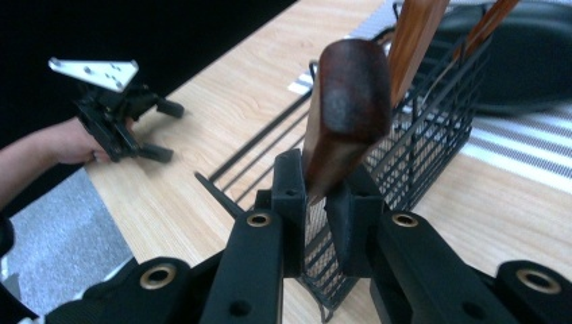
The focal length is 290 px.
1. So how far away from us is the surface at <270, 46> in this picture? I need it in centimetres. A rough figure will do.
55 cm
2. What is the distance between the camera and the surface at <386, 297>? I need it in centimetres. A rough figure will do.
7 cm
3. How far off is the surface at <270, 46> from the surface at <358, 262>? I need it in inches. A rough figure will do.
21 in
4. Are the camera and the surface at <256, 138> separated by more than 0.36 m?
no
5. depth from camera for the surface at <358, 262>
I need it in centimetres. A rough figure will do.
8 cm
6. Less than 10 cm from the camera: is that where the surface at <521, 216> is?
no
